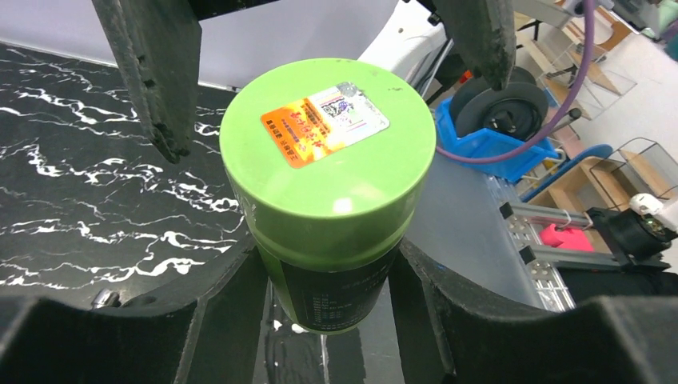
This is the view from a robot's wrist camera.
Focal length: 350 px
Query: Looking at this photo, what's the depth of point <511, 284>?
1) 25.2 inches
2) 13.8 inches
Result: 1
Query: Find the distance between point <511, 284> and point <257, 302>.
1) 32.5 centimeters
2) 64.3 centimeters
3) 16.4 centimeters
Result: 2
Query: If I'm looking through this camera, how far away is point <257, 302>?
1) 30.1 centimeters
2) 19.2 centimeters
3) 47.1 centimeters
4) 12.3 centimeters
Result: 4
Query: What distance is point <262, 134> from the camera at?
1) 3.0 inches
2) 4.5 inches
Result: 1
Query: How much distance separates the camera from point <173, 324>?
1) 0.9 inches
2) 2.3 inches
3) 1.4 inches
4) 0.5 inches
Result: 2
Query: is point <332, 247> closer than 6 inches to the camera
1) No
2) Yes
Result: 2
